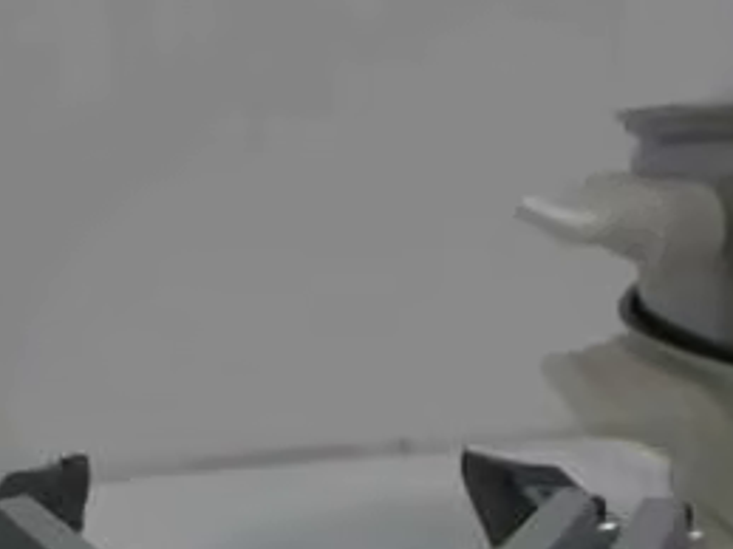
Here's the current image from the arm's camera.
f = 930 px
From the viewpoint of this photo, the spot at pixel (281, 176) is 63 cm away.
From the viewpoint of this photo, the spot at pixel (290, 326) is 65 cm away.
From the viewpoint of this photo, the spot at pixel (403, 162) is 64 cm away.
From the viewpoint of this photo, the spot at pixel (561, 205) is 31 cm away.
From the viewpoint of this photo, the spot at pixel (128, 108) is 62 cm away.
From the viewpoint of this photo, the spot at pixel (672, 414) is 30 cm away.
